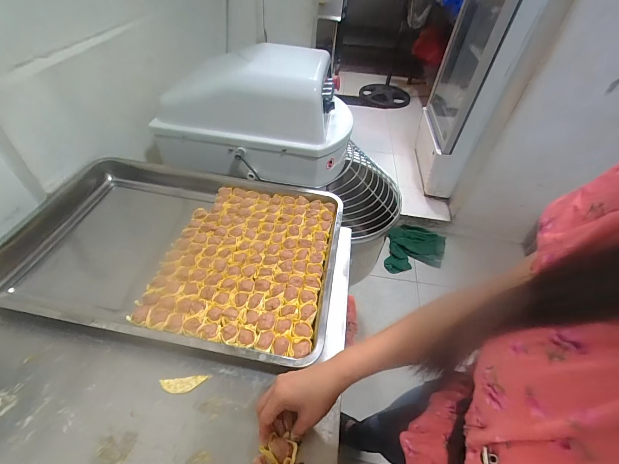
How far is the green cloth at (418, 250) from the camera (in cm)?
170.9
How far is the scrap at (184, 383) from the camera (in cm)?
44.6
